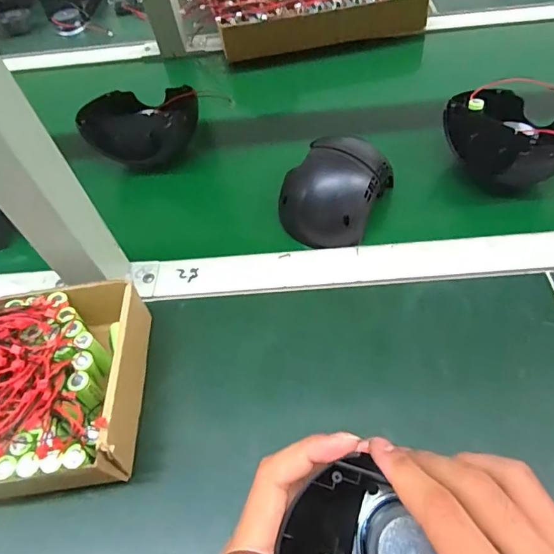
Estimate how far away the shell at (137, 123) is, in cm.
51.8
